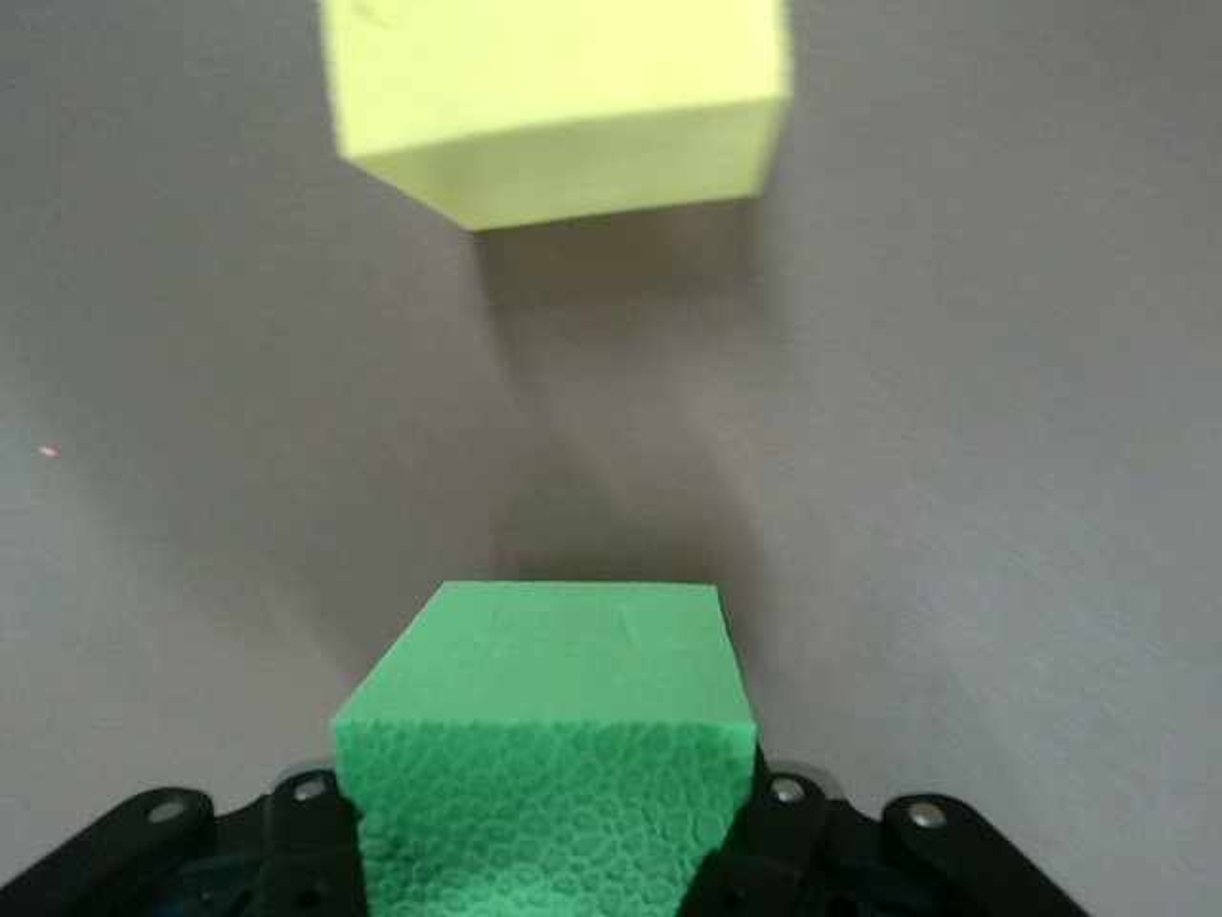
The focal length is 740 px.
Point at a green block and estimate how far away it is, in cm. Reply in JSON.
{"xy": [545, 753], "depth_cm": 10.1}
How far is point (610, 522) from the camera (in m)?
0.169
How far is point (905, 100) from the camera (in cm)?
14.9
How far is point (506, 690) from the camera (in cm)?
11.0
